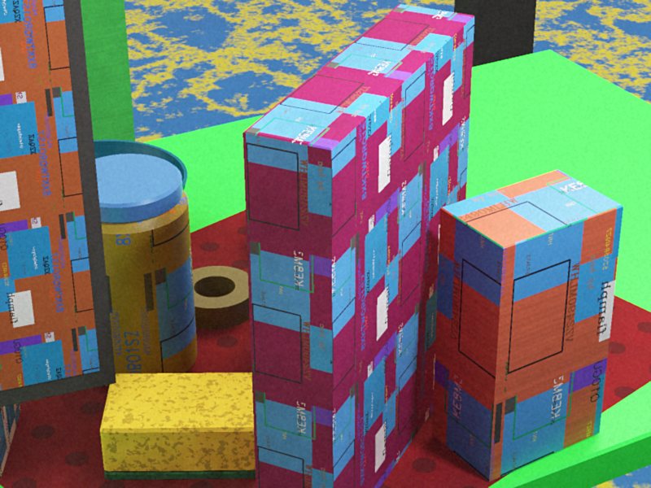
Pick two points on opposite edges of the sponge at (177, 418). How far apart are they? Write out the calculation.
True size ≈ 7.3 cm
Endpoints: (177, 373), (178, 478)
Size in pixels = sqrt((178 - 177)^2 + (478 - 373)^2) = 105 px
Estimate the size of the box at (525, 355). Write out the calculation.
True size ≈ 18.9 cm
Endpoints: (522, 467), (532, 178)
Size in pixels = sqrt((532 - 522)^2 + (467 - 178)^2) = 289 px
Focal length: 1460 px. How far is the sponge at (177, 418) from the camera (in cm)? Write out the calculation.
Distance from the camera = focal length * true size / size in pixels = 1460 * 7.3 / 105 = 101.5 cm
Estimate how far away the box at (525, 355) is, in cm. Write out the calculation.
Distance from the camera = focal length * true size / size in pixels = 1460 * 18.9 / 289 = 95.5 cm
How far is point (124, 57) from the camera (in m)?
2.383
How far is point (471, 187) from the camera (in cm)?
130.3
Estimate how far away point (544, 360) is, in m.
0.919
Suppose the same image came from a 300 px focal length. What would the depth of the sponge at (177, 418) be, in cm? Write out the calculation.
Distance from the camera = focal length * true size / size in pixels = 300 * 7.3 / 105 = 20.9 cm
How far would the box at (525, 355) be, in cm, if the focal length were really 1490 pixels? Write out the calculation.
Distance from the camera = focal length * true size / size in pixels = 1490 * 18.9 / 289 = 97.4 cm
